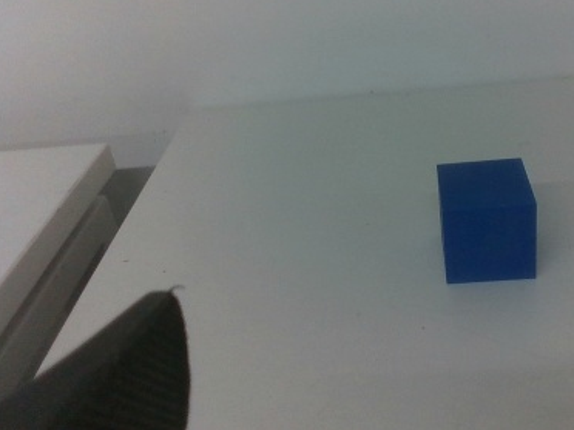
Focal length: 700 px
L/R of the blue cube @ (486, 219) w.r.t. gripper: right
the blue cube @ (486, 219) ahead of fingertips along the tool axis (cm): 23
